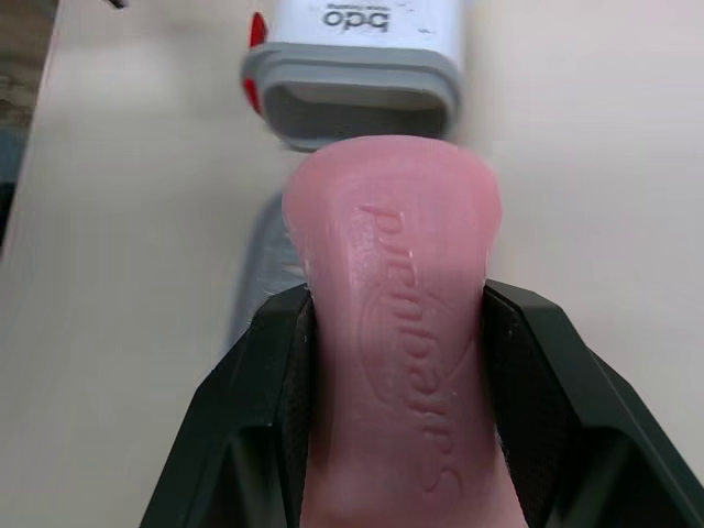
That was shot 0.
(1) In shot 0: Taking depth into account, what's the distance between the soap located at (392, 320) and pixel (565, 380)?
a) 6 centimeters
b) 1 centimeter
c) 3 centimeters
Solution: c
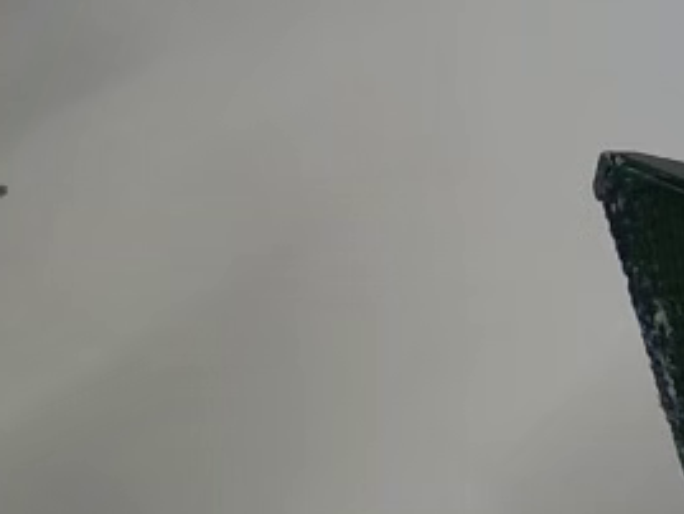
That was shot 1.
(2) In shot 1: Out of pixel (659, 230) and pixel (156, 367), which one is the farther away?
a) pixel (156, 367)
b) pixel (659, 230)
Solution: a
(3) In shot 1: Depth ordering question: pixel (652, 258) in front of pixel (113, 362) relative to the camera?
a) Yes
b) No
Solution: a
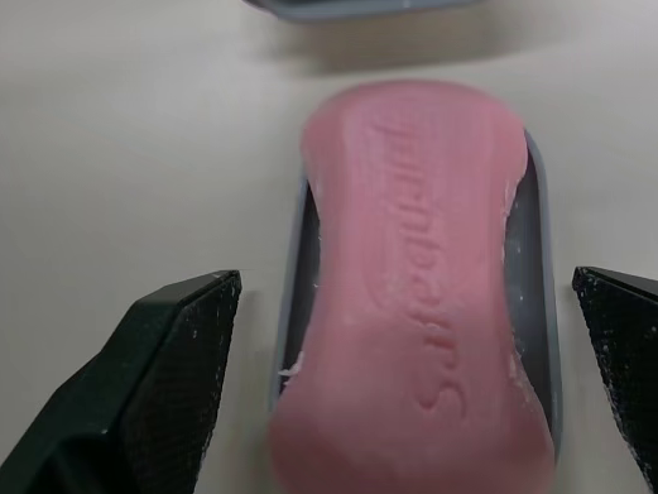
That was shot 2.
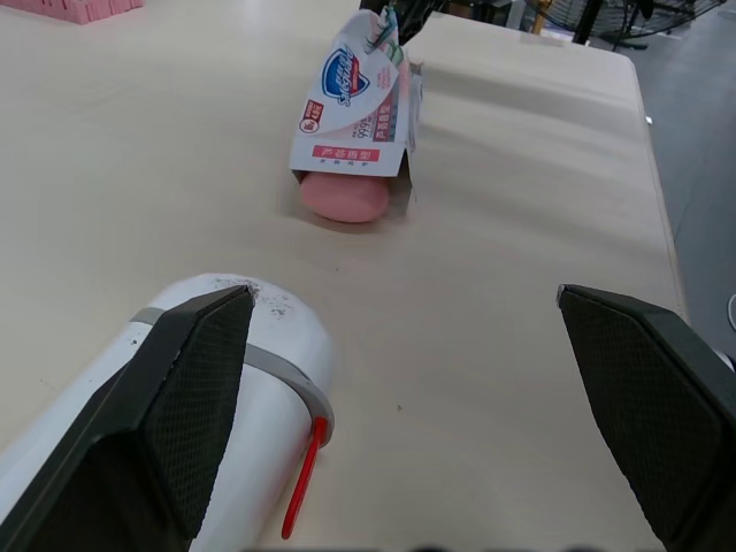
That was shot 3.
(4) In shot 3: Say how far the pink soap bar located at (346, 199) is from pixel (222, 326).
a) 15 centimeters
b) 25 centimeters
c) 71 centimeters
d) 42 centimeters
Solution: a
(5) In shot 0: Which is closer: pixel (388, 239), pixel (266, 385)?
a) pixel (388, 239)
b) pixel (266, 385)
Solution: b
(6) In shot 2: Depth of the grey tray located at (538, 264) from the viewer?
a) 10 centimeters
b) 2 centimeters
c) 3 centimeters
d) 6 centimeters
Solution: a
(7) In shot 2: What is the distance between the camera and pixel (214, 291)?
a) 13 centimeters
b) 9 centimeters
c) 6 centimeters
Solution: b
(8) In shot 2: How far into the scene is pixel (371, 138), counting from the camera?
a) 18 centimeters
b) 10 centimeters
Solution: b
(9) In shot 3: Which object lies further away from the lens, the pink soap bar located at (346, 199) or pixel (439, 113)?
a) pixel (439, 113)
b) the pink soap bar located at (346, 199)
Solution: a
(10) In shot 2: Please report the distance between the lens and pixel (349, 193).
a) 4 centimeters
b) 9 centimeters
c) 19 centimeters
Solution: b
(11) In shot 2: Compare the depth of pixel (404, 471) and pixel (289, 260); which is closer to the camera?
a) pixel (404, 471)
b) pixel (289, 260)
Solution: a
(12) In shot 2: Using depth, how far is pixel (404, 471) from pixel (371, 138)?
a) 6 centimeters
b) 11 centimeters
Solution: a
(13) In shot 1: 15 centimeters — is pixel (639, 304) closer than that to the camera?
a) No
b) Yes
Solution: b
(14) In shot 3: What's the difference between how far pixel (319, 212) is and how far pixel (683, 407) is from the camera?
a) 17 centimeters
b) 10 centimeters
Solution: a
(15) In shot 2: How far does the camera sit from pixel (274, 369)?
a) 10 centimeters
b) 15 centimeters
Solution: a
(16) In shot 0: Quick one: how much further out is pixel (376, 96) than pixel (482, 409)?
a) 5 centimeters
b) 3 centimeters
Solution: a
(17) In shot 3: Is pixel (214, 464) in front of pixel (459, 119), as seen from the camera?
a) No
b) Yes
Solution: b
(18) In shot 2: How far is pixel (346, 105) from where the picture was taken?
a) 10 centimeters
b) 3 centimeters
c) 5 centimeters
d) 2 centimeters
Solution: a
